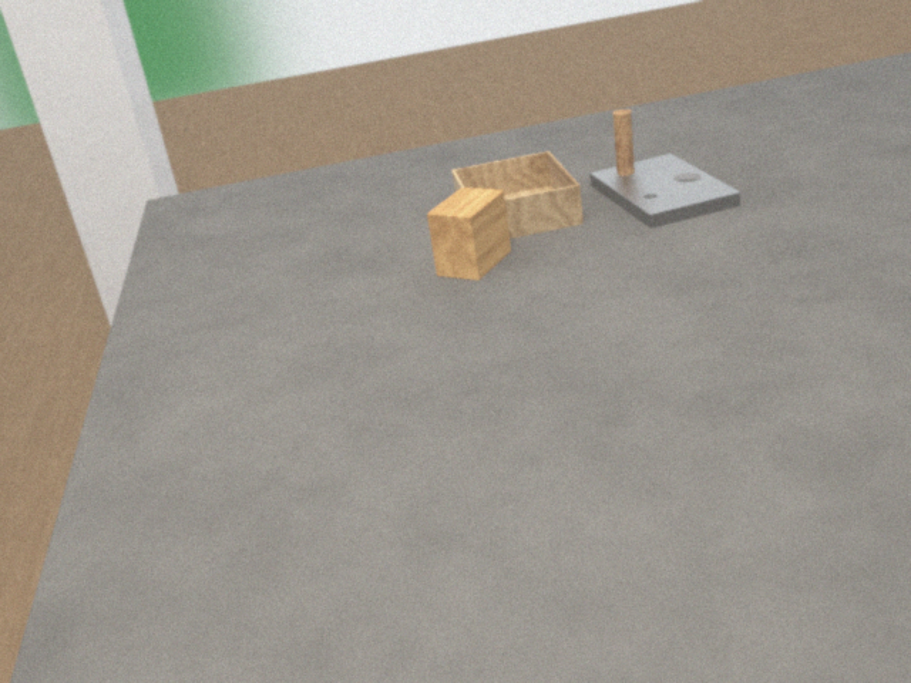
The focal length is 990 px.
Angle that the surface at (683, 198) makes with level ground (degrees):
2 degrees
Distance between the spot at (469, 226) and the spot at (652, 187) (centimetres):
16.9 centimetres
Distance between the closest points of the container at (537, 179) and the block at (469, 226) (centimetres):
0.6 centimetres
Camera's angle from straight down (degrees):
62 degrees
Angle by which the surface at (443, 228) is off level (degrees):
90 degrees
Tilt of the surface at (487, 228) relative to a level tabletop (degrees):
90 degrees
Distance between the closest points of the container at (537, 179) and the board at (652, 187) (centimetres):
2.7 centimetres
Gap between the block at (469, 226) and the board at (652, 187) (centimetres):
9.6 centimetres
